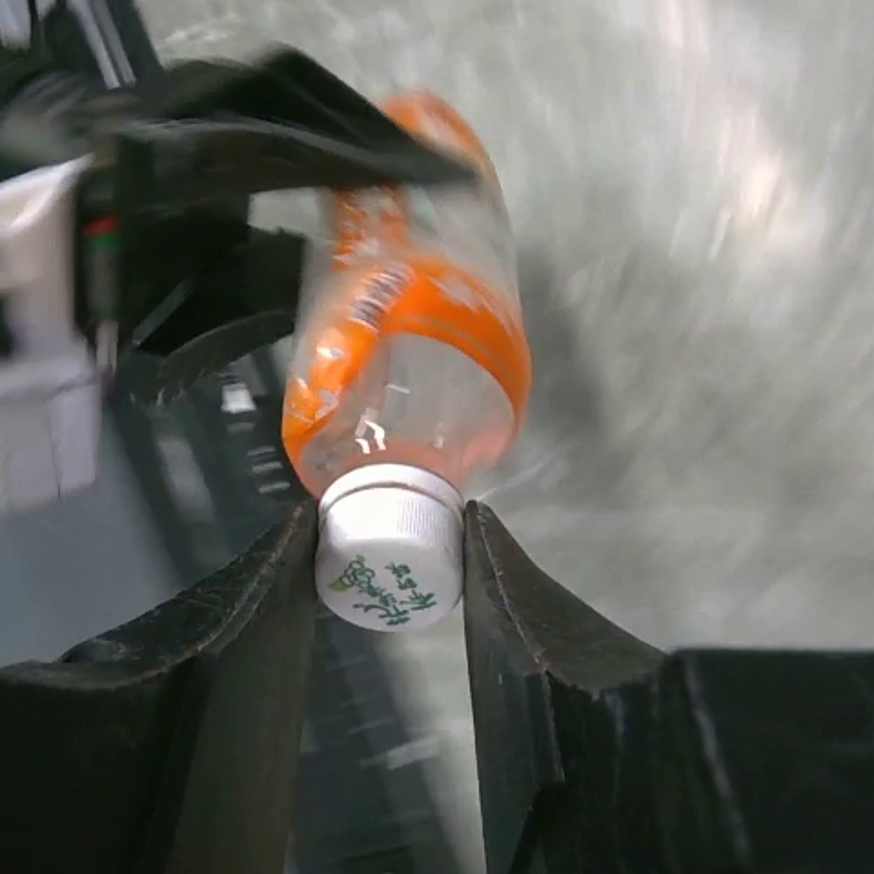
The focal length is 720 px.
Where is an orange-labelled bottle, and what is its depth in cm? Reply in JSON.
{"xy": [408, 383], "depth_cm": 17.5}
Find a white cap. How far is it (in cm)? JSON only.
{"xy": [372, 545], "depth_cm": 11.5}
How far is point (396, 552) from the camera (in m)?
0.112
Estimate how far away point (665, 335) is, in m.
0.352
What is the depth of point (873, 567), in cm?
32.1
